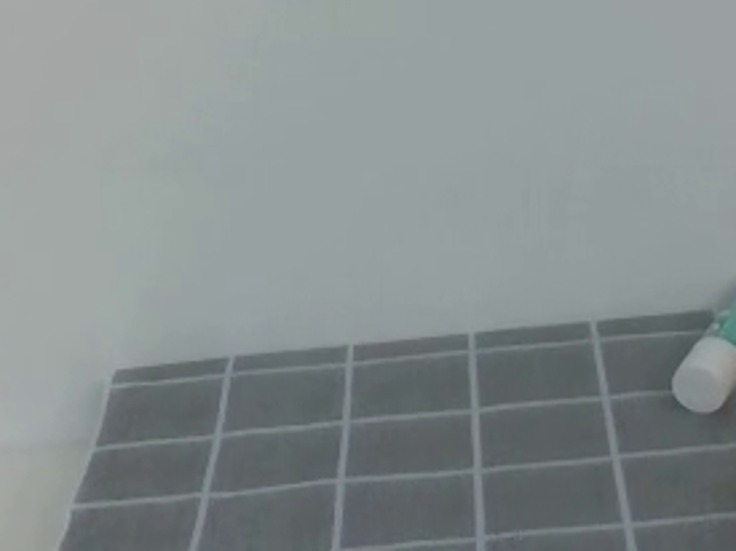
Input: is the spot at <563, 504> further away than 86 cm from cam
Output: Nope
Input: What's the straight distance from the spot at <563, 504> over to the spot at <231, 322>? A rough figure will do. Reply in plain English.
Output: In the real scene, the spot at <563, 504> and the spot at <231, 322> are separated by 18 cm, point to point.
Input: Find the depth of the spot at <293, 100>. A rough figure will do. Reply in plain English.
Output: The camera is separated from the spot at <293, 100> by 63 cm.
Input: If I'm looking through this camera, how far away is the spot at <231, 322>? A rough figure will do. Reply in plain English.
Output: The spot at <231, 322> sits 67 cm from the camera.
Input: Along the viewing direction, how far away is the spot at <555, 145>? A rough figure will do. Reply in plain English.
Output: The z-distance from the camera to the spot at <555, 145> is 63 cm.
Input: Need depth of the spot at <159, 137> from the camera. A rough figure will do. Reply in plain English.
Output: The range from the camera to the spot at <159, 137> is 64 cm.
